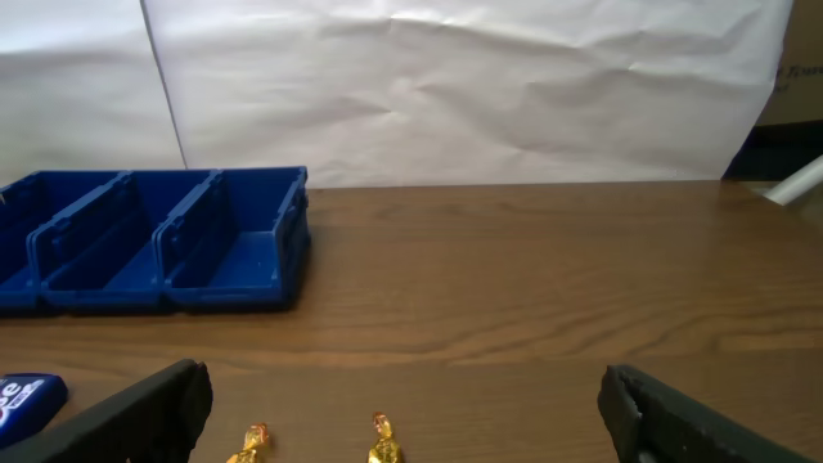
Going to the gold-wrapped candy at <259, 443> after the blue pack at <32, 391>, would the gripper head right or left?
[A] right
[B] left
A
Going sideways from the left border of the picture to the gold-wrapped candy at <259, 443>, would the path cross the blue pack at <32, 391>'s horizontal position?
[A] no
[B] yes
B
